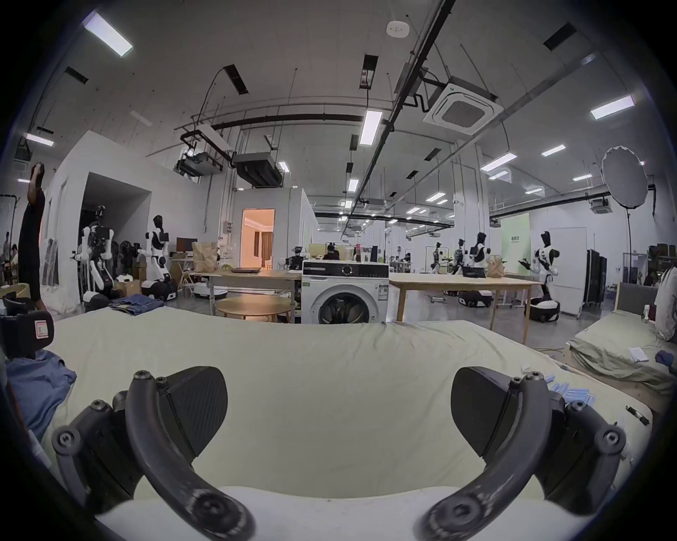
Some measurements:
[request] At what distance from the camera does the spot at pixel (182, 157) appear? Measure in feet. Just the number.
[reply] 13.0
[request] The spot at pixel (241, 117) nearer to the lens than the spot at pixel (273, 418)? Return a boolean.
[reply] False
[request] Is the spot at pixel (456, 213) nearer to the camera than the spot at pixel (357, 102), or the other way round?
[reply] spot at pixel (357, 102)
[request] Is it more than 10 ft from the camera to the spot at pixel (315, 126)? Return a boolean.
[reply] True
